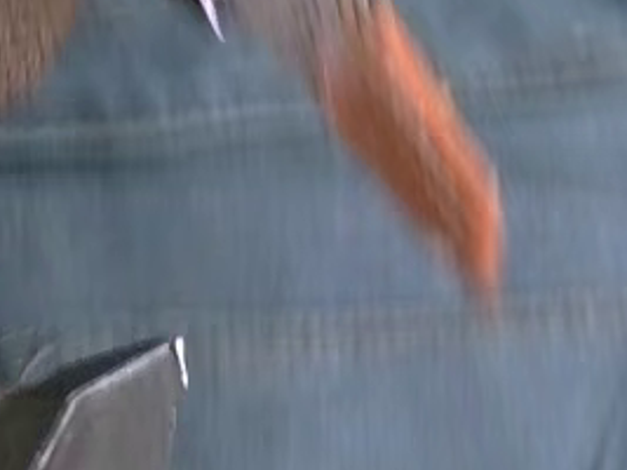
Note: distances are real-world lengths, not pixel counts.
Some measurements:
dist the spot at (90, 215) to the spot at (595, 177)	141 millimetres
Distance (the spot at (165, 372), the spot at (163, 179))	109 millimetres
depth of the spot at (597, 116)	271 millimetres
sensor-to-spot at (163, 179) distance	206 millimetres
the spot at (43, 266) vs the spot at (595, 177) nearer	the spot at (43, 266)
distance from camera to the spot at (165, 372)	101 millimetres
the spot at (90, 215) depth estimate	196 millimetres
